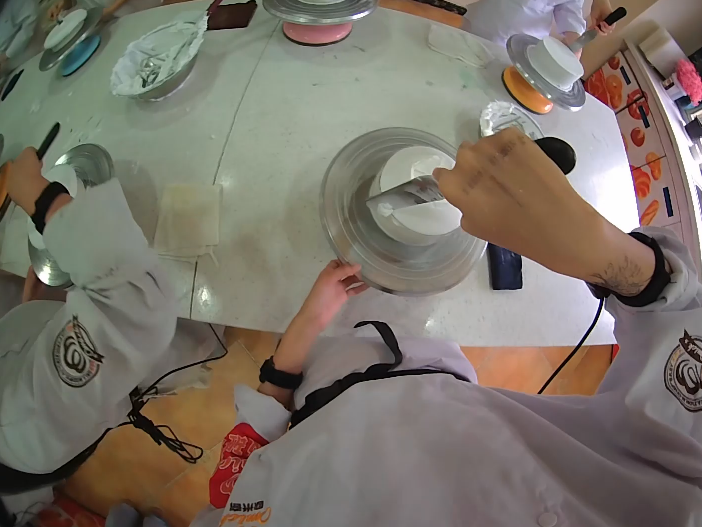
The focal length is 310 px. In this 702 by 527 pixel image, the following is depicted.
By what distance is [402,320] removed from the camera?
0.601 m

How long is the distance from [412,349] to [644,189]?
89.77 inches

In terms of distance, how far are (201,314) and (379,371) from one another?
0.370 meters

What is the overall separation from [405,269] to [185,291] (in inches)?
16.72

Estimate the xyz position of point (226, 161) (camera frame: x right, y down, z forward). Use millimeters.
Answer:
(-279, -224, 614)

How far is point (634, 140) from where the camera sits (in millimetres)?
1430

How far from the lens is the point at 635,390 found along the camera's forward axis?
0.438 ft

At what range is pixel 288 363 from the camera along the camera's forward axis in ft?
1.291

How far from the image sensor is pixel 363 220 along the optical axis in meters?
0.481

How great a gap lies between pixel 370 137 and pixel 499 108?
1.334 ft

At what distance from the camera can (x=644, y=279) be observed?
0.154m

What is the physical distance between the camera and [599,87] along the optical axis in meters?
1.716

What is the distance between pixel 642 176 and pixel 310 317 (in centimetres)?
245.2

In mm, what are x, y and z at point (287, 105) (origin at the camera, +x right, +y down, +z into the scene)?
(-161, -377, 657)

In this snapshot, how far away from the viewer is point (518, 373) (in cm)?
140.3

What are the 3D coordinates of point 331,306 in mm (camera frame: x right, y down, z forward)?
(-29, 65, 456)

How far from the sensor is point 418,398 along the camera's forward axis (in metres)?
0.270

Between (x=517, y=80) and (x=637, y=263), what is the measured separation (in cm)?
89.9
